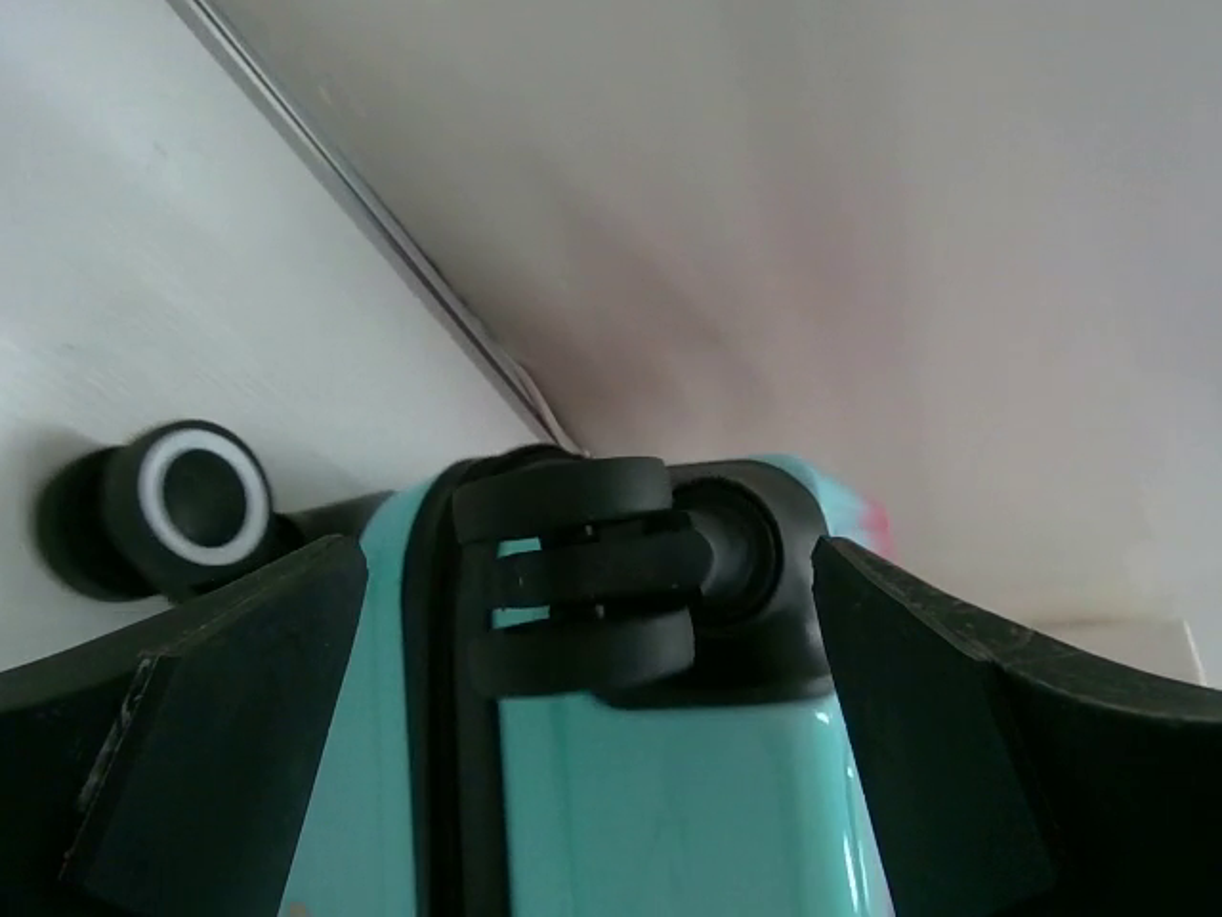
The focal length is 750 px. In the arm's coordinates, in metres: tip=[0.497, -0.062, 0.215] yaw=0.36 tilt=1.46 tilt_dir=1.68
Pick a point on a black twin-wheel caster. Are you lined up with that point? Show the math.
Black twin-wheel caster: pixel (581, 593)
Where the gripper would land if it went straight down: left of the image
Offset right in the image ≈ 0.011 m
Offset up in the image ≈ -0.006 m
Image right, in the arm's axes = (cos(yaw), sin(yaw)) = (cos(0.36), sin(0.36)) = (0.936, 0.352)
Image up, in the arm's axes = (-sin(yaw), cos(yaw)) = (-0.352, 0.936)
Move = offset right * image right + offset up * image up = 0.011 * (0.936, 0.352) + (-0.006) * (-0.352, 0.936) = (0.012, -0.002) m
Goal = tip + move = (0.497, -0.062) + (0.012, -0.002) = (0.509, -0.064) m
Distance to move = sqrt(0.012^2 + (-0.002)^2) = 0.012 m
Lined up (within 0.02 m)? 0.012 < 0.02, so yes
